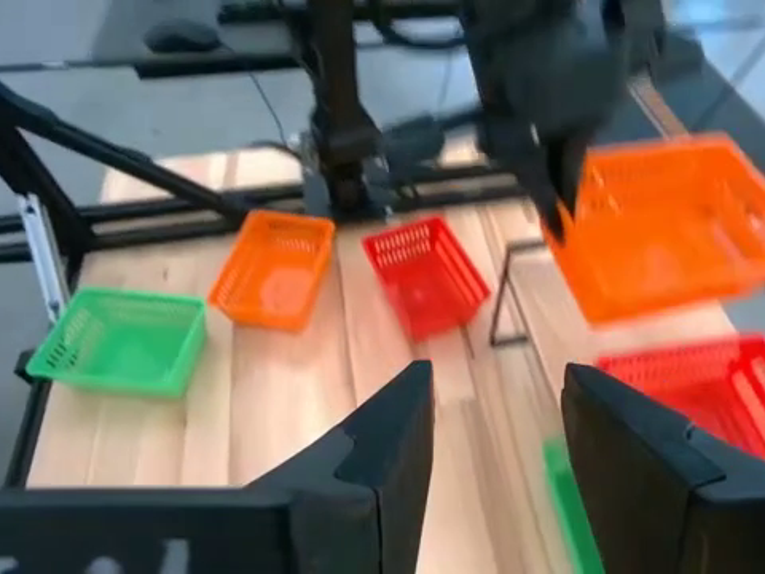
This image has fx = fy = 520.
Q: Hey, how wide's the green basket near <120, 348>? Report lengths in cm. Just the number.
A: 16.0
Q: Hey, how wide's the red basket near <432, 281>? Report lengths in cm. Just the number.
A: 11.6
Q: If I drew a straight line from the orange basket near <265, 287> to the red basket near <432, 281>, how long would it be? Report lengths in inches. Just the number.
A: 8.6
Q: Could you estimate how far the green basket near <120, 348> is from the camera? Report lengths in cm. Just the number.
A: 61.3
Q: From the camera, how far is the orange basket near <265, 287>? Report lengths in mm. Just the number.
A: 674
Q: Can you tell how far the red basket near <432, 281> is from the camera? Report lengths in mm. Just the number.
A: 692
